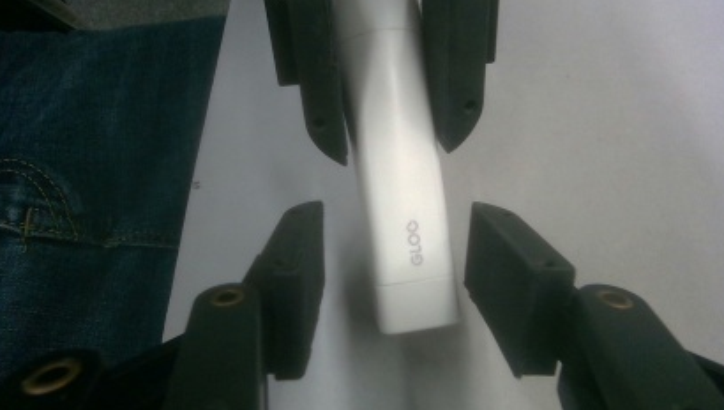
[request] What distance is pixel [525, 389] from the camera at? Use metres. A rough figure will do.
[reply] It's 0.11 m away.
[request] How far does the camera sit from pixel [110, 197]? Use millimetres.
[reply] That's 185 mm.
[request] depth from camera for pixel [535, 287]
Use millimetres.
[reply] Maybe 64 mm.
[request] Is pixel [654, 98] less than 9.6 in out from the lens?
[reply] Yes
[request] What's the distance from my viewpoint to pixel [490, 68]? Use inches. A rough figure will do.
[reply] That's 6 in.
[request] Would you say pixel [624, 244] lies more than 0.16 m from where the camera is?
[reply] No
